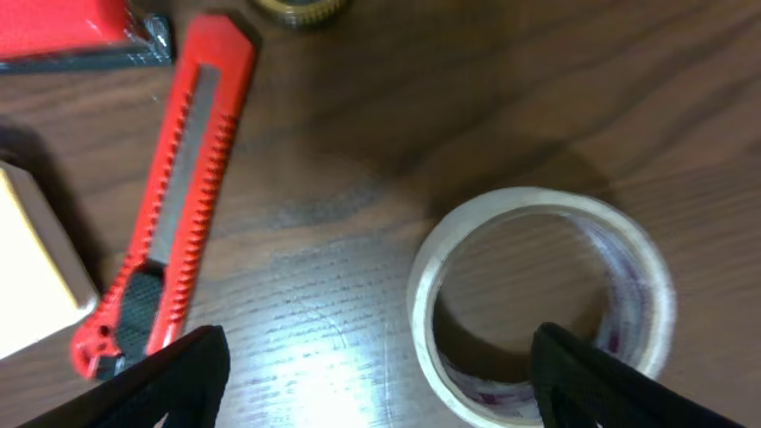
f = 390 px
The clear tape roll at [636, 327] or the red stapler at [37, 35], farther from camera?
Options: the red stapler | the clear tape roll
the clear tape roll
